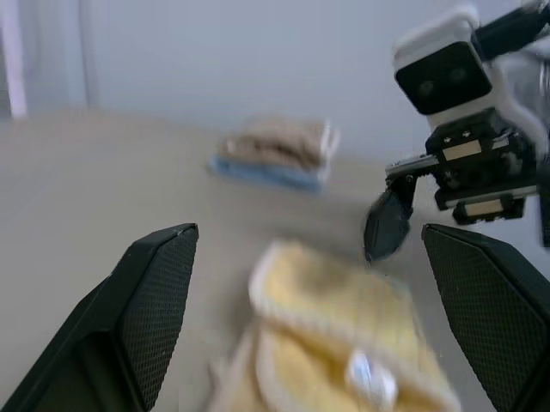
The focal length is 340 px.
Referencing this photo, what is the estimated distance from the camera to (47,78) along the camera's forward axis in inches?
30.66

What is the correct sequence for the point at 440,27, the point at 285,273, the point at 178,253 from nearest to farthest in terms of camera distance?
the point at 178,253 → the point at 440,27 → the point at 285,273

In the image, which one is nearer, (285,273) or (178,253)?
(178,253)

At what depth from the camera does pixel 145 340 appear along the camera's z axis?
6.6 centimetres

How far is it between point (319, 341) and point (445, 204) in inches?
4.44

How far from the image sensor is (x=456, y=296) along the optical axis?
8.5 centimetres

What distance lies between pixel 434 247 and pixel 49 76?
94.1 centimetres

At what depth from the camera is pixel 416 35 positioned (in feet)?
0.568

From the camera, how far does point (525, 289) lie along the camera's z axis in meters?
0.063

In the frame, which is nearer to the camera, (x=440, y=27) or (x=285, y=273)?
(x=440, y=27)

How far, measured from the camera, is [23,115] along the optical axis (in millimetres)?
611

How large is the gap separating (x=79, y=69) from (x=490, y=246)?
3.005 feet

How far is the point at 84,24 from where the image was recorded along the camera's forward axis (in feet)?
2.428

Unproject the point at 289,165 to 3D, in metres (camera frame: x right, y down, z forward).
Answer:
(0.019, -0.054, 0.438)

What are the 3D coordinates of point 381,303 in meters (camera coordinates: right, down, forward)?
(0.071, 0.065, 0.225)

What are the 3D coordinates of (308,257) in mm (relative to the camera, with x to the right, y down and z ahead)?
(26, 40, 266)

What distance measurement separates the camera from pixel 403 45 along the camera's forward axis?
0.580 feet

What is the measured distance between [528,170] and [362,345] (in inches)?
5.03

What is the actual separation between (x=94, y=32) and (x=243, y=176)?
58.0cm

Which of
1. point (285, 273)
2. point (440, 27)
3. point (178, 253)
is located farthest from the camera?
point (285, 273)

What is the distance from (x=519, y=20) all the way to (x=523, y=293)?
0.157 meters

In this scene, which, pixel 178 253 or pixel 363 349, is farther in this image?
pixel 363 349

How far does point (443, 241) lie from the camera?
0.306 ft
